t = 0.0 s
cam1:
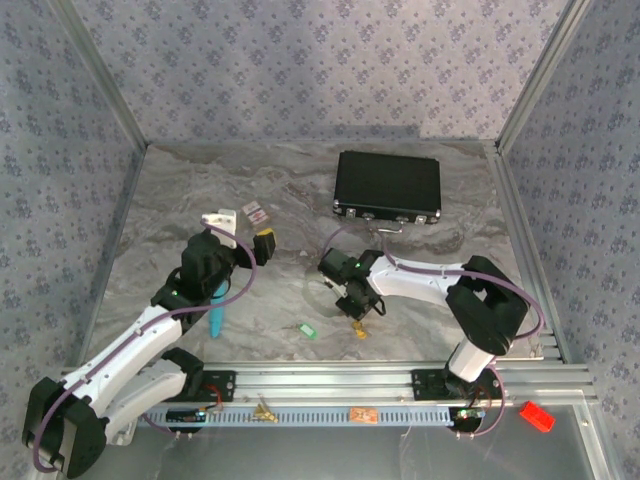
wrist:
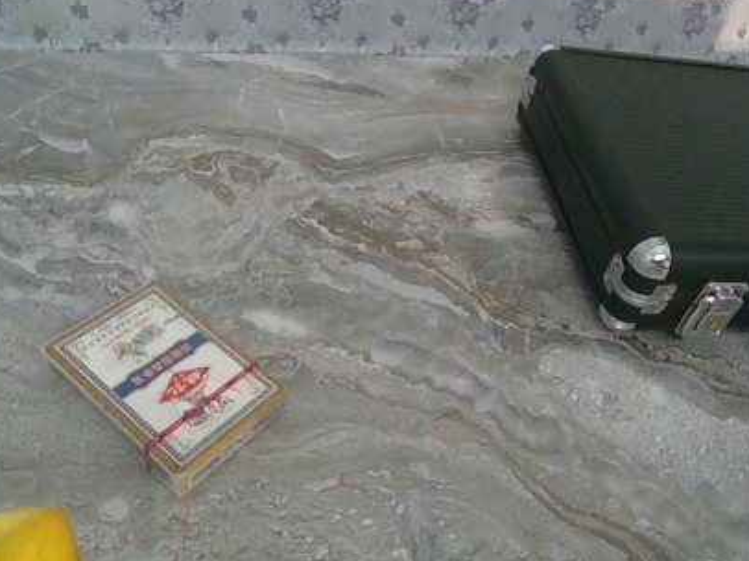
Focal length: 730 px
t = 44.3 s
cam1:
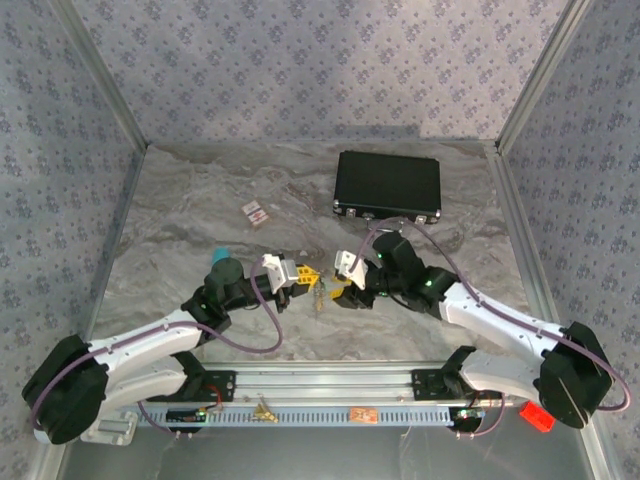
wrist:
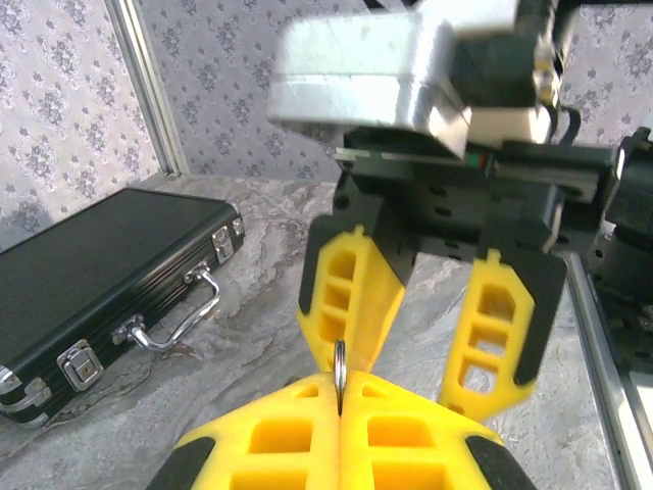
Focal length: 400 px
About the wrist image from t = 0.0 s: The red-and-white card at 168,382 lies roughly 23.9 centimetres from the fingertips.
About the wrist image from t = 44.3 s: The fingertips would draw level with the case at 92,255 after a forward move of 30.0 centimetres.
